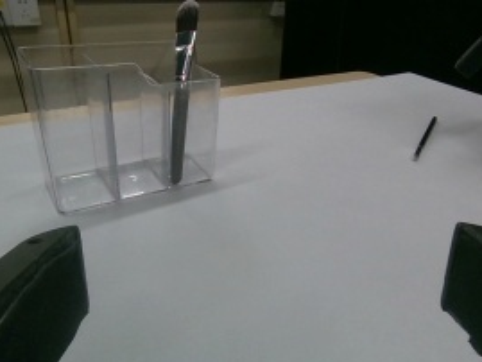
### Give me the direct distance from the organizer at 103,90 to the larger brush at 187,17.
Looks like 108 mm.

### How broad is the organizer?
My estimate is 126 mm.

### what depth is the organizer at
239 mm or so.

